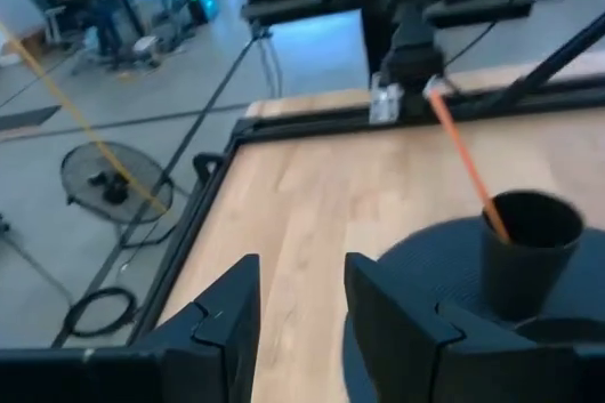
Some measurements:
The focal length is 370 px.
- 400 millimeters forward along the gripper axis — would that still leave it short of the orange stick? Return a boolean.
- false
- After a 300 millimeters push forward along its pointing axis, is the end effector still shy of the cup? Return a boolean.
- false
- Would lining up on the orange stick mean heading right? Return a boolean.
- true
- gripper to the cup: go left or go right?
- The cup? right.
